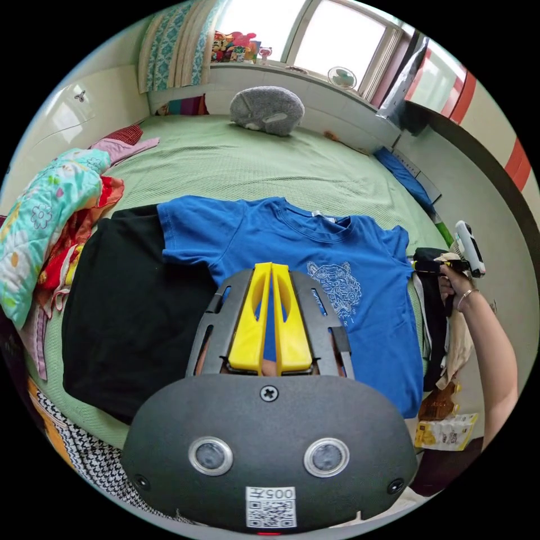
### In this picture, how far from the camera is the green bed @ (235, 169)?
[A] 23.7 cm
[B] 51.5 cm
[B]

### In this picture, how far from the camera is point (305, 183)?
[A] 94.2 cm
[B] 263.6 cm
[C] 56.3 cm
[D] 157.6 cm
[C]

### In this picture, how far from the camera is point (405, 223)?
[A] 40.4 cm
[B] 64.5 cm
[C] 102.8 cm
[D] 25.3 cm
[B]

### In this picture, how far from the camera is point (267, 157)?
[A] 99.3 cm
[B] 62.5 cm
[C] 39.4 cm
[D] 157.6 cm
[B]

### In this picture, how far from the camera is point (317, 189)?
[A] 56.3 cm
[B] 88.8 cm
[A]

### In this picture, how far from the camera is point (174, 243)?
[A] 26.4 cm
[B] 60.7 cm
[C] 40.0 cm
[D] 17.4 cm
[A]

